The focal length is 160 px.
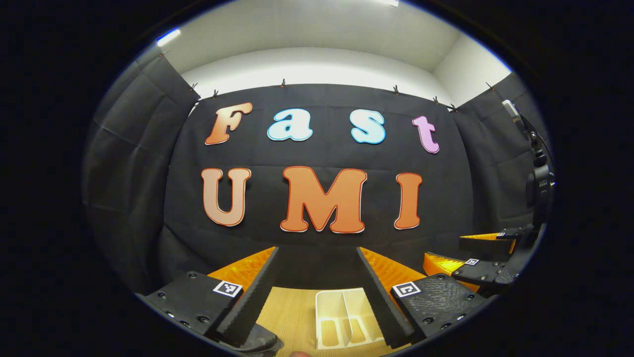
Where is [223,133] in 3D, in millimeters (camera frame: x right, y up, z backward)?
(-449, 265, -647)

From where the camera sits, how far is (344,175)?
62.7cm

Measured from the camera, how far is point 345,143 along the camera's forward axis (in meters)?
0.66

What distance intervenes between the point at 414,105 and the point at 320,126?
0.59 meters

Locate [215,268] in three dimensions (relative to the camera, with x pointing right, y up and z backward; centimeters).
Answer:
(-50.3, -49.4, -55.9)

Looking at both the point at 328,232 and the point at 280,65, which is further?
the point at 280,65

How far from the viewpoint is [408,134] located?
66.0 cm

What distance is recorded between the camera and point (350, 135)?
66.8 cm

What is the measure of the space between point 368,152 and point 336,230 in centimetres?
40.0

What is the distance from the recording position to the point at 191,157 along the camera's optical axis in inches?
24.47

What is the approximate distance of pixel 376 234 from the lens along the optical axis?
60.3cm

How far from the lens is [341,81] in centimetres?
77.4

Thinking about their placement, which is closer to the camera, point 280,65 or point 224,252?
point 224,252

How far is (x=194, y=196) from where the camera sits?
1.976 ft

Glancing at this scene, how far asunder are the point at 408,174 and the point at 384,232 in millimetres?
308

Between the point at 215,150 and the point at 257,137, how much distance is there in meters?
0.22

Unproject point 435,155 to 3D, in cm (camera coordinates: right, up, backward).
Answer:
(59.1, 14.3, -61.2)

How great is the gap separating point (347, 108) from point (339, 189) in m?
0.46

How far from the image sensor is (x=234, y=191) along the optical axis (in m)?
0.61

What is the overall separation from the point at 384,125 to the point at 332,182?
1.386 ft
